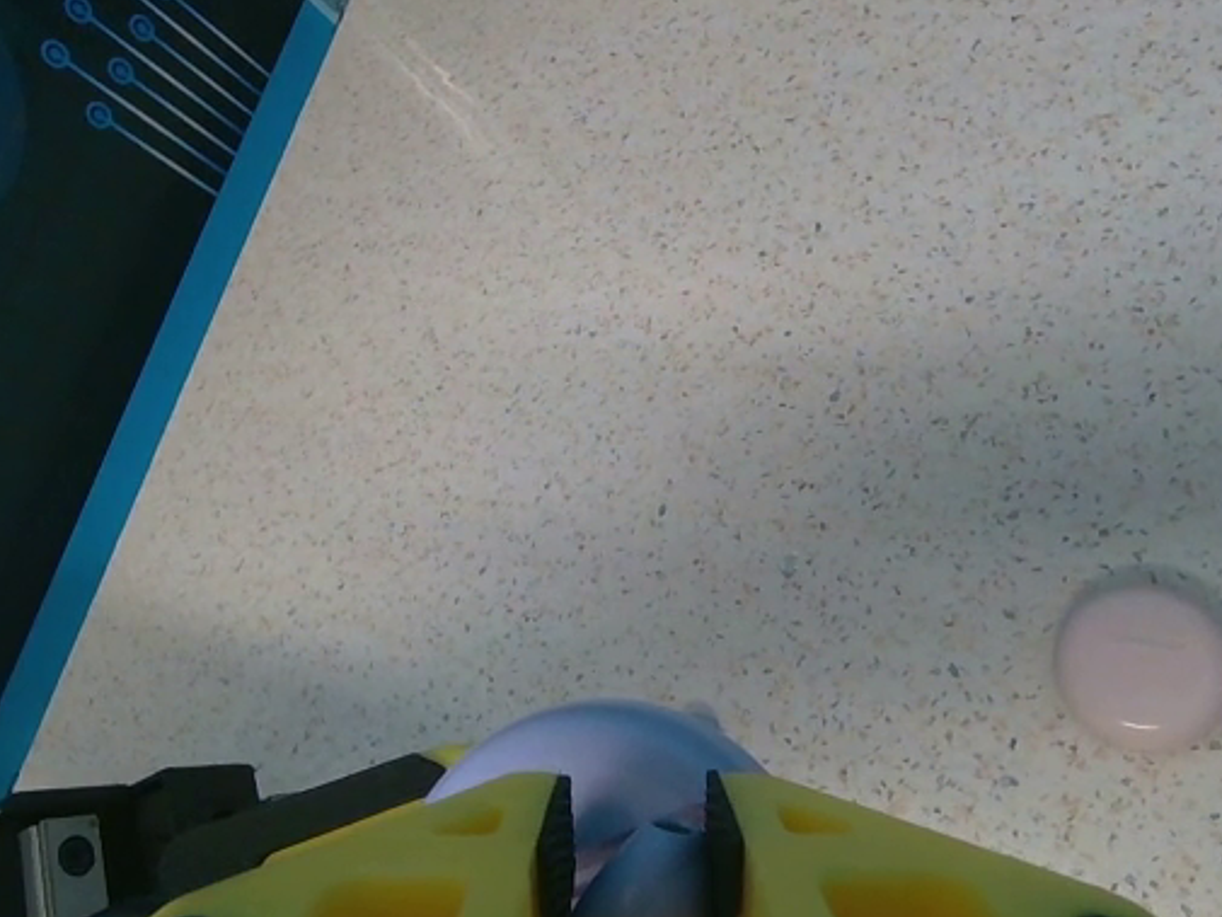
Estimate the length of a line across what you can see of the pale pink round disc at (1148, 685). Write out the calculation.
True size ≈ 4.6 cm
Opposite edges: (1148, 589), (1148, 748)
Size in the image = 748 - 589 = 159 px
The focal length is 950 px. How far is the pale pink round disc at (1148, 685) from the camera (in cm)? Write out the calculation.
Distance from the camera = focal length * true size / size in the image = 950 * 4.6 / 159 = 27.5 cm
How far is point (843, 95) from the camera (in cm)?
43.6
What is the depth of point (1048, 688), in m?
0.303
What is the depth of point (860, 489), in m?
0.361
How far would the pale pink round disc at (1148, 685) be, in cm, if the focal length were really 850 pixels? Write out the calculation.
Distance from the camera = focal length * true size / size in the image = 850 * 4.6 / 159 = 24.6 cm
